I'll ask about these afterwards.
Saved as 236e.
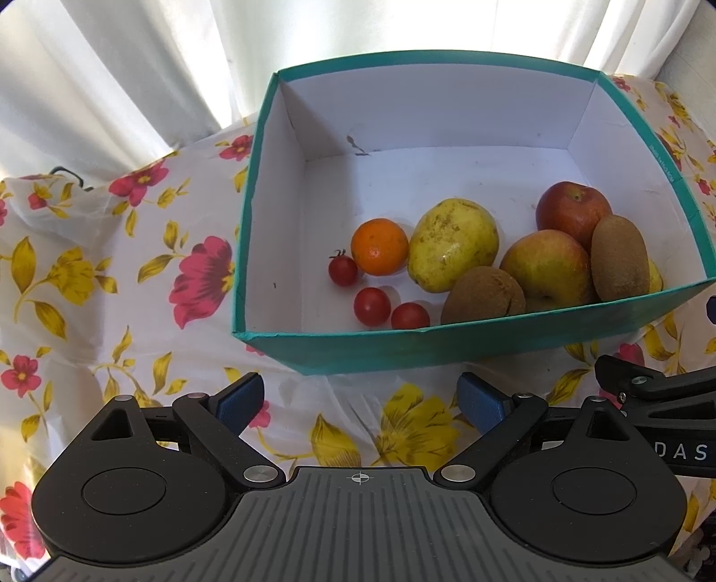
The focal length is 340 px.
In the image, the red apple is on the right.
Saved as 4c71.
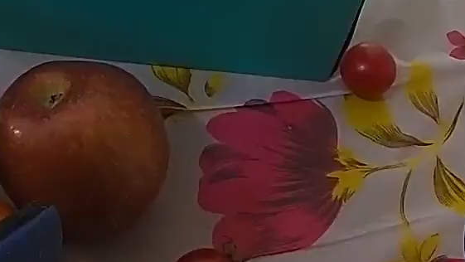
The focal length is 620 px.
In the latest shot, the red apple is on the left.
